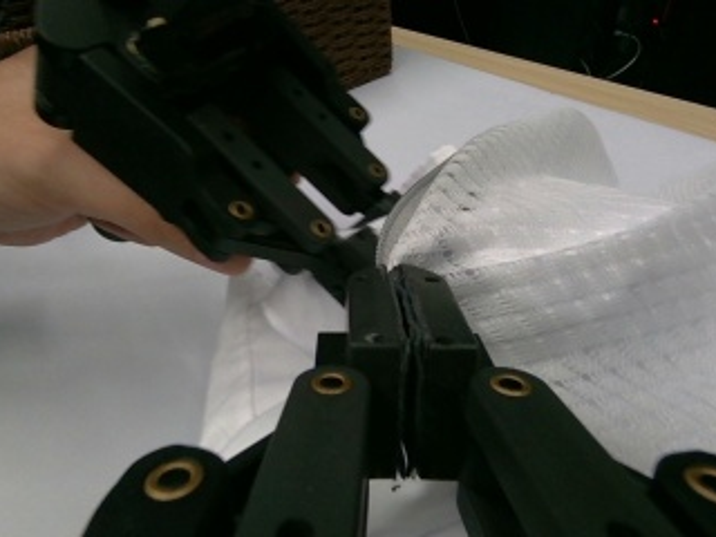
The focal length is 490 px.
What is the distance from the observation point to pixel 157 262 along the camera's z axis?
1.007 feet

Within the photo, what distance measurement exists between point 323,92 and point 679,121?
0.362 m

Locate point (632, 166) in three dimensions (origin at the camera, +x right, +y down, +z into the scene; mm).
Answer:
(183, -68, 329)

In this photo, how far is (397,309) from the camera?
90 mm

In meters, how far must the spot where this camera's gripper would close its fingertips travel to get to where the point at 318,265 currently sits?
0.029

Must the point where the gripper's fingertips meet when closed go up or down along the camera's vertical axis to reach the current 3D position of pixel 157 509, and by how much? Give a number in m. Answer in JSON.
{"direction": "down", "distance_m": 0.019}

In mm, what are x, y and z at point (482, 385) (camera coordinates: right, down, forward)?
(18, 17, 70)

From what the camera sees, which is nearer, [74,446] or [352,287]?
[352,287]

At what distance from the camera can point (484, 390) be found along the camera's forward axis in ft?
0.226

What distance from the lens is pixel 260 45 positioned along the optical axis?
0.473ft

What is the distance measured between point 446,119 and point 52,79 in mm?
333

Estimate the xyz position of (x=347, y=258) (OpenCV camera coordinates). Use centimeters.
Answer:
(-0.3, -0.3, 12.8)

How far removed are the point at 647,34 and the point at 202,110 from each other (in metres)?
1.705

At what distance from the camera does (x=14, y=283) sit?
0.306 metres

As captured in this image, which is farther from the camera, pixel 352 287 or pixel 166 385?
pixel 166 385

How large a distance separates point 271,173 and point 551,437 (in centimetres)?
9.5

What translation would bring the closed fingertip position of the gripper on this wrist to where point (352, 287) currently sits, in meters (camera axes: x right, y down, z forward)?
(-0.007, -0.003, -0.016)

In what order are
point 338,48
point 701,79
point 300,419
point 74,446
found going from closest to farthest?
1. point 300,419
2. point 74,446
3. point 338,48
4. point 701,79

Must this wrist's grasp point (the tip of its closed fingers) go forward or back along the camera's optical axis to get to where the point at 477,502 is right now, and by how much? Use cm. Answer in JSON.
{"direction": "back", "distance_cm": 4.2}

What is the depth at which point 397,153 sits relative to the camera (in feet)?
1.224

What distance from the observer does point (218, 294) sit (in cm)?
27.7

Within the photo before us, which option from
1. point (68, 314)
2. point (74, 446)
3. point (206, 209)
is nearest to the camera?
point (206, 209)

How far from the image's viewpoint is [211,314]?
265 millimetres

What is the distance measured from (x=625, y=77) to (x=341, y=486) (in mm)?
1804

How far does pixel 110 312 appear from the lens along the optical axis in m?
0.278

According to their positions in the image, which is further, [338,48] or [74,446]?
[338,48]

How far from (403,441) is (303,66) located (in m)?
0.122
